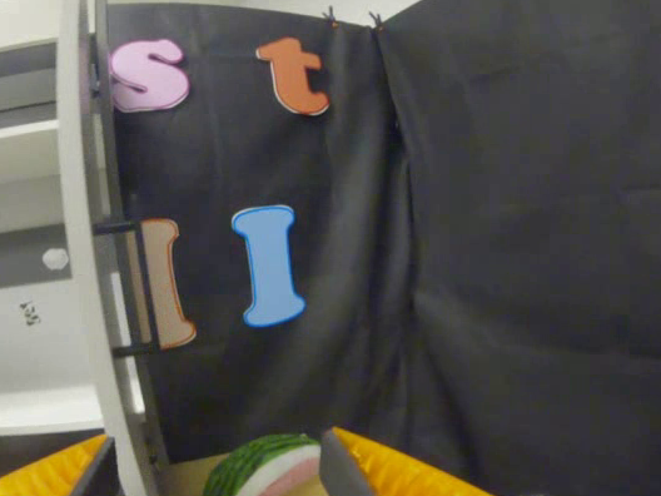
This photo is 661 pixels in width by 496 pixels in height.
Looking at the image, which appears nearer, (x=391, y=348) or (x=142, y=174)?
(x=142, y=174)

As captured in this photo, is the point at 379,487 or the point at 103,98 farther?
the point at 103,98

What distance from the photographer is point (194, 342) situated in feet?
2.727

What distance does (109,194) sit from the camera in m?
0.435

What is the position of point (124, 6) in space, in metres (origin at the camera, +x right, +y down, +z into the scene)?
(-0.474, -0.751, 0.782)

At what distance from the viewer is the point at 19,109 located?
0.582 meters

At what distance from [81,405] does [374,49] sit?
1.328m

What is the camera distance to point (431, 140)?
3.516 ft

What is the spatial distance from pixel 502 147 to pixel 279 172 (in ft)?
1.854

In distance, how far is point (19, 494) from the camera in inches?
2.65

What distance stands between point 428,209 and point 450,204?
0.243 feet

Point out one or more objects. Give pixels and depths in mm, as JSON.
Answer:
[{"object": "watermelon slice", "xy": [264, 470], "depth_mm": 661}]

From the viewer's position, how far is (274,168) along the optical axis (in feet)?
3.097

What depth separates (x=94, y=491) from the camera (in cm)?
8.9

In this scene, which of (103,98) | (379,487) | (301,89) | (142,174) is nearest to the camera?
(379,487)

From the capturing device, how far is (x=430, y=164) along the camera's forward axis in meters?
1.083

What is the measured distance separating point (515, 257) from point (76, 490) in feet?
3.235

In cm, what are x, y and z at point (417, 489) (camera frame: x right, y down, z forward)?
(3.3, 8.1, 10.2)
